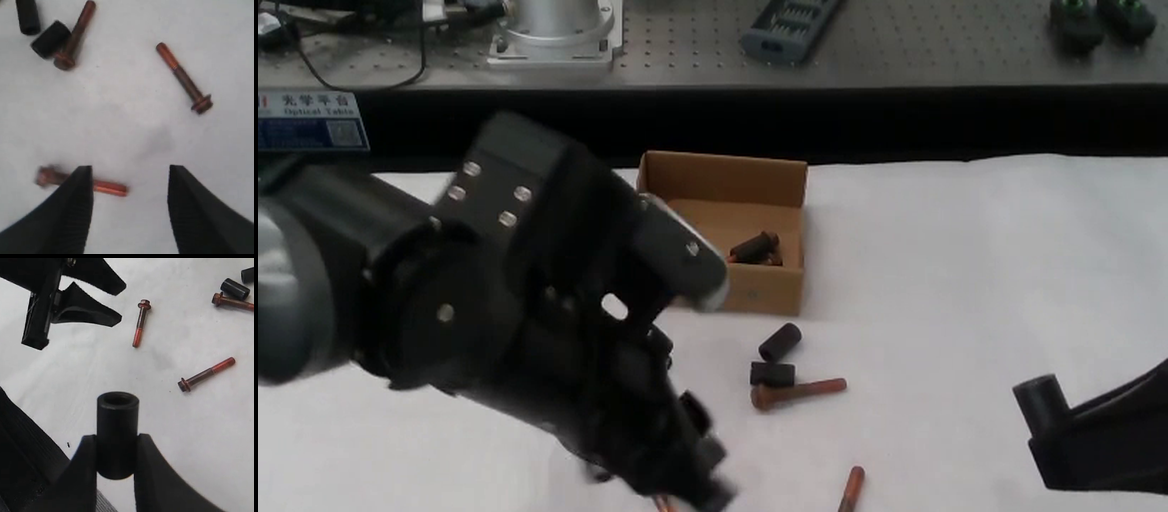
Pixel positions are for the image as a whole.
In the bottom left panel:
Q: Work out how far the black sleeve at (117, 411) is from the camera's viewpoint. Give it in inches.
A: Roughly 4.0 in
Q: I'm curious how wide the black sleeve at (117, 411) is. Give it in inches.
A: Roughly 0.7 in
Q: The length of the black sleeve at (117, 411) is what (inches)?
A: Roughly 1.4 in
